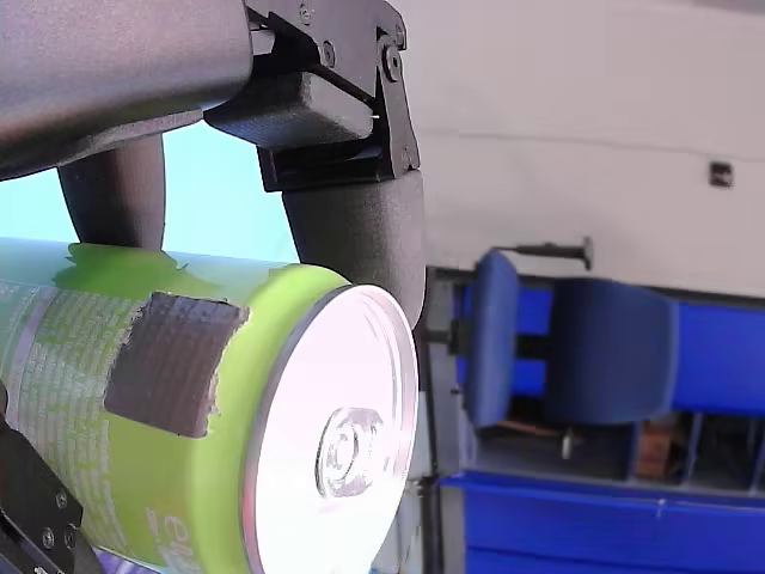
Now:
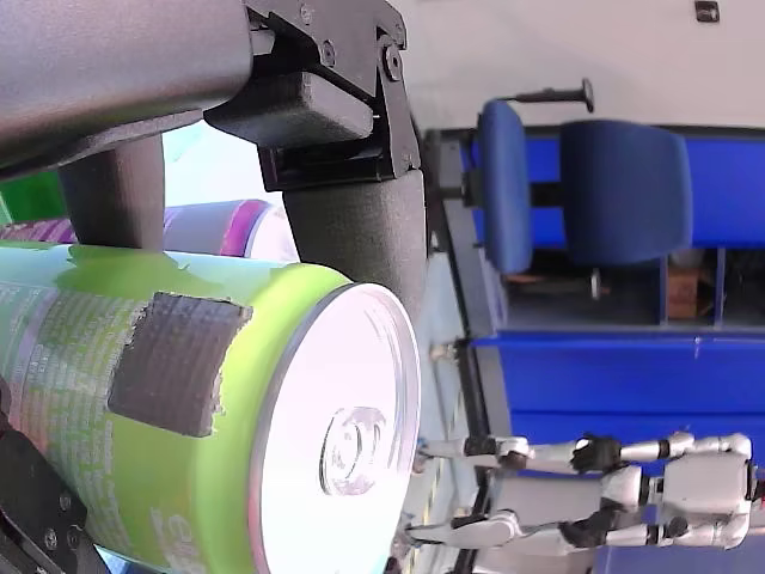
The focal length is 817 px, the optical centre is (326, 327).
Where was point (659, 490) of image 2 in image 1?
out of view
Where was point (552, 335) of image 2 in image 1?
[518, 482]
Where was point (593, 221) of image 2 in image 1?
[574, 380]
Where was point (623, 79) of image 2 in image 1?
[626, 237]
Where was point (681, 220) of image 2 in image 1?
[663, 386]
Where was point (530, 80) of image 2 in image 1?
[532, 229]
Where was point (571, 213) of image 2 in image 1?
[554, 369]
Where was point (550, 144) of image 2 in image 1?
[543, 295]
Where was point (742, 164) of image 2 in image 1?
[733, 331]
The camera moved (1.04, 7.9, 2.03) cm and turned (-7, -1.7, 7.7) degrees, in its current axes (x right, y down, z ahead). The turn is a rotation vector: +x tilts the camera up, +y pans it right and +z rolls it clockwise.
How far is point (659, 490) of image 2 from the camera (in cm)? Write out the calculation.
Match in image 1: out of view, so can't triangulate
Depth ≈ 200.8 cm
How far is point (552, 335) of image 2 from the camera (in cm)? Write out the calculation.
Match in image 1: (518, 482)
Lens distortion: too large to triangulate
Depth ≈ 278.3 cm
